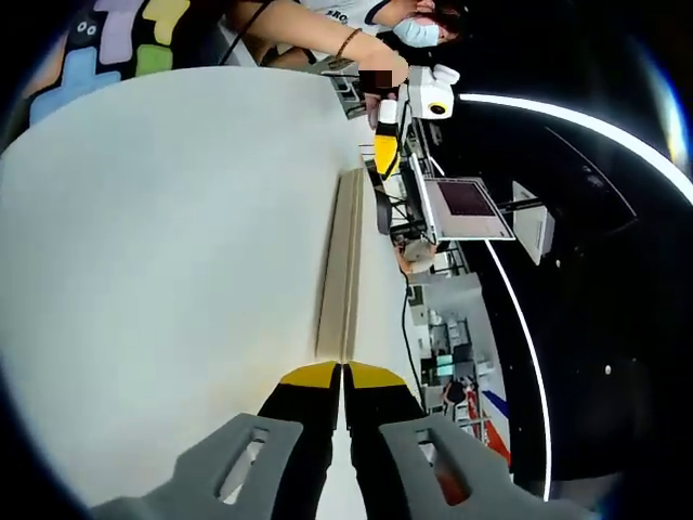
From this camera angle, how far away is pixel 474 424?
291.4 centimetres

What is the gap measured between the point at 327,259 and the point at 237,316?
11.5cm

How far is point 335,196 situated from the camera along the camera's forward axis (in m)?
0.25

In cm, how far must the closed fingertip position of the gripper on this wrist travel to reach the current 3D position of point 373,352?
16.7

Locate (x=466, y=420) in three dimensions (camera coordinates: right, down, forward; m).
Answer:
(2.288, 2.997, 3.008)

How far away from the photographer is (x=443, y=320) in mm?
4364

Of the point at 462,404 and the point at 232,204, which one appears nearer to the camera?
the point at 232,204

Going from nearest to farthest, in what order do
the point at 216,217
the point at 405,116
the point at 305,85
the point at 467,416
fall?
the point at 216,217 < the point at 305,85 < the point at 405,116 < the point at 467,416

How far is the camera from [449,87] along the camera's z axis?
23.1cm

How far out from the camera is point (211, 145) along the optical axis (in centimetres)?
8.8

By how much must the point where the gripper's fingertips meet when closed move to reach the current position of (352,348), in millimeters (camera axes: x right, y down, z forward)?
(-5, 4, 19)

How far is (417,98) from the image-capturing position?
9.64 inches

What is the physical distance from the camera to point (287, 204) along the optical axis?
0.15 meters

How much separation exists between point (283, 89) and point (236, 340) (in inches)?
8.40

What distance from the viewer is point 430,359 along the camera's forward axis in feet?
10.99

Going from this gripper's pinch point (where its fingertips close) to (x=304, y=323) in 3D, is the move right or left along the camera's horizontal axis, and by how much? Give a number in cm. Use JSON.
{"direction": "left", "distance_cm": 3.7}

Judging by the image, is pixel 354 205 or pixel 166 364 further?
pixel 354 205

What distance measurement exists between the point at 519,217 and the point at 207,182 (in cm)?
367.9

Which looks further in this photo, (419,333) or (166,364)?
(419,333)

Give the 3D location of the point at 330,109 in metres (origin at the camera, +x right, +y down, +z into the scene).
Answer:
(-0.020, -0.244, 0.313)

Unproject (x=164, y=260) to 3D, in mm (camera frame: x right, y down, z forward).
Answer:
(-63, 0, 62)

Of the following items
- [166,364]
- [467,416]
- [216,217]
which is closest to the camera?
[166,364]

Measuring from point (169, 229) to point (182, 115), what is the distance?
56 millimetres

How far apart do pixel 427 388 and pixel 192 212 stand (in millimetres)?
4297

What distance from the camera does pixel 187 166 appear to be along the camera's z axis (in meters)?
0.07

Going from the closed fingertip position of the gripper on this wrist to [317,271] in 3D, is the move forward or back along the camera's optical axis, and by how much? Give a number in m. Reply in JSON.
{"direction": "forward", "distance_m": 0.049}

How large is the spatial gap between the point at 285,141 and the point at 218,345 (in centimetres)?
15.4
